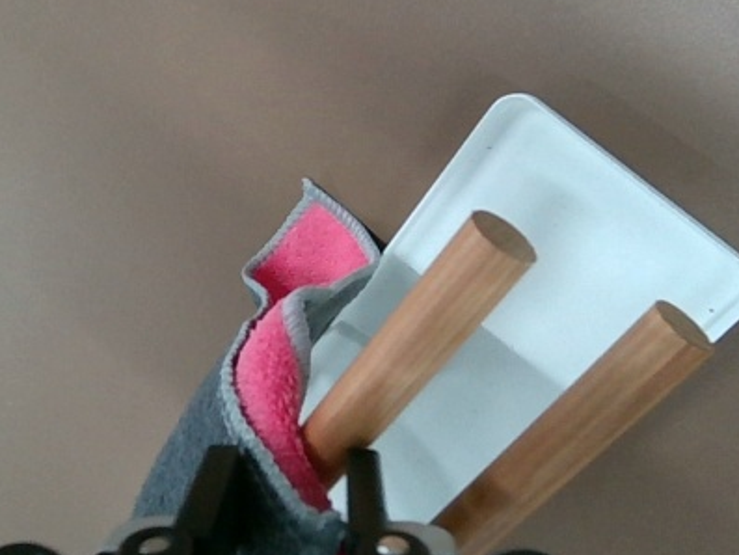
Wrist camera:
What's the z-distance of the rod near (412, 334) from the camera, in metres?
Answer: Approx. 0.147 m
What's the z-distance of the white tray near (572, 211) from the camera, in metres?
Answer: Approx. 0.248 m
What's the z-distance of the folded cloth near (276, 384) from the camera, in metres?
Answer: Approx. 0.166 m
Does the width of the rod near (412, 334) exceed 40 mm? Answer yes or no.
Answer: No
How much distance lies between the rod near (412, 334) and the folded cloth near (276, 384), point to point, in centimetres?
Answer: Approx. 3.8 cm
